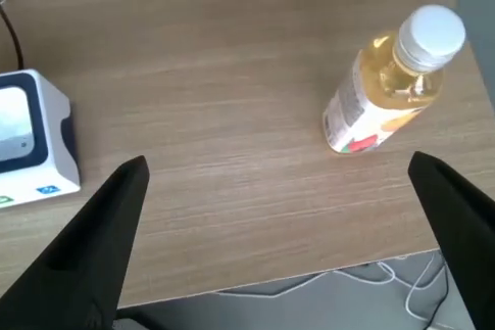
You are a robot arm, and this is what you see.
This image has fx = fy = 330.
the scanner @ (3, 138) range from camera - 29.9 centimetres
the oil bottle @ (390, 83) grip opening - 6.9 centimetres
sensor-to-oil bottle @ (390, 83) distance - 24.1 centimetres
